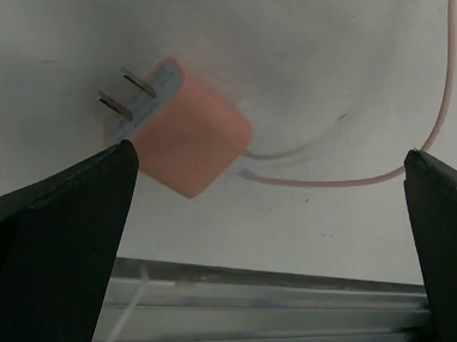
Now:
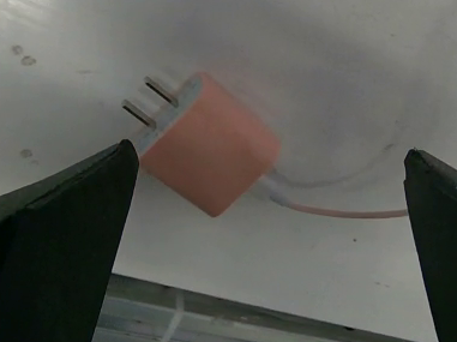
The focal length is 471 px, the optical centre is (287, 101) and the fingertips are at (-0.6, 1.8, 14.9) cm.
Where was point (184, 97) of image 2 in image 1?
[160, 86]
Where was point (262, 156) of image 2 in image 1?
[237, 142]
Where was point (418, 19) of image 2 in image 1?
[377, 1]
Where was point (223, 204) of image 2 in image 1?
[199, 187]
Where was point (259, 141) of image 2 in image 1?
[236, 127]
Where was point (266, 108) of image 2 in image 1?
[235, 90]
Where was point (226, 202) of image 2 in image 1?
[202, 185]
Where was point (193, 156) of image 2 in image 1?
[174, 146]
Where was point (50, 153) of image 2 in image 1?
[14, 146]
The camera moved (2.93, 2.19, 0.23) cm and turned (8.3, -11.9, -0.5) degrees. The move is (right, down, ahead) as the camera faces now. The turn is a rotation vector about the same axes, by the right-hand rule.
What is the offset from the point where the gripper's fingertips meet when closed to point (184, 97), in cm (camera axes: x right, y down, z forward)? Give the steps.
Same point in image 1: (160, 86)
Lens distortion: small
Without the rotation = (160, 86) rotated by (-8.3, 11.9, 0.5) degrees = (260, 153)
Disparity in x = 260 − 184 = 76 px
Pixels from centre = 260 − 287 = -27 px
Depth = (focal length × move right − pixels from centre × move ahead) / disparity = (471 × 2.93 − (-27) × 0.23) / 76 = (1380.03 − (-6.21)) / 76 = 1386.24 / 76 = 18.2 cm
Right of the camera = (x − centre x) × depth / focal length = (184 − 287) × 18.2 / 471 = -4.0 cm
Down from the camera = (y − centre y) × depth / focal length = (97 − 101) × 18.2 / 471 = -0.2 cm
From the fingertips = (right, down, depth) − fingertips = (-4.0, -0.2, 18.2) − (-0.6, 1.8, 14.9) = (-3.4, -2.0, 3.3) cm
Between the fingers? no
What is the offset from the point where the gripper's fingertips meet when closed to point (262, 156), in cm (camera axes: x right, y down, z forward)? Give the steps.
Same point in image 1: (237, 142)
Lens distortion: small
Without the rotation = (237, 142) rotated by (-8.3, 11.9, 0.5) degrees = (335, 212)
Disparity in x = 335 − 262 = 73 px
Pixels from centre = 335 − 287 = 48 px
Depth = (focal length × move right − pixels from centre × move ahead) / disparity = (471 × 2.93 − 48 × 0.23) / 73 = (1380.03 − 11.04) / 73 = 1368.99 / 73 = 18.8 cm
Right of the camera = (x − centre x) × depth / focal length = (262 − 287) × 18.8 / 471 = -1.0 cm
Down from the camera = (y − centre y) × depth / focal length = (156 − 101) × 18.8 / 471 = 2.2 cm
From the fingertips = (right, down, depth) − fingertips = (-1.0, 2.2, 18.8) − (-0.6, 1.8, 14.9) = (-0.4, 0.4, 3.9) cm
Between the fingers? no
